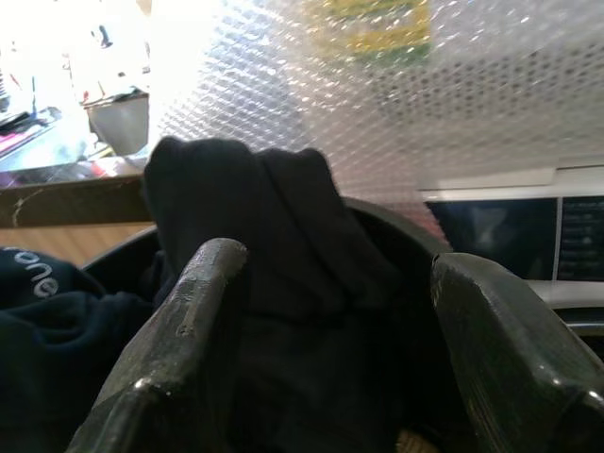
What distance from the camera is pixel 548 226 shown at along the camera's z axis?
0.31m

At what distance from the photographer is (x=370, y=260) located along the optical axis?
208 millimetres

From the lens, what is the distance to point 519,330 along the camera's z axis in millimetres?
62

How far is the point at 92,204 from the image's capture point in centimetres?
63.9

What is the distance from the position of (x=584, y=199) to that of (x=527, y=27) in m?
0.14

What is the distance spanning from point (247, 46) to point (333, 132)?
85mm

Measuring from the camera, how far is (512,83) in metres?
0.24

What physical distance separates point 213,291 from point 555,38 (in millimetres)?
251

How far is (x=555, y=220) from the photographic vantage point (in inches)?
11.85

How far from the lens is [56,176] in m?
0.64

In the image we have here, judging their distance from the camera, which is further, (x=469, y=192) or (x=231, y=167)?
(x=469, y=192)

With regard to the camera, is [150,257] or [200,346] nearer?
[200,346]

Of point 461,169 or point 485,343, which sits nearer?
point 485,343

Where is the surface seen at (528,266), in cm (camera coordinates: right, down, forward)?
(19.4, 3.5, 33.4)

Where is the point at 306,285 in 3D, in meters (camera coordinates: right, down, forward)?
(0.000, 0.031, 0.200)

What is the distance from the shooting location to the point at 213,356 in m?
0.07

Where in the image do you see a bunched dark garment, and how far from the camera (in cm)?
[255, 226], 18.8 cm

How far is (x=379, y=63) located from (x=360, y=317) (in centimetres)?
16.6
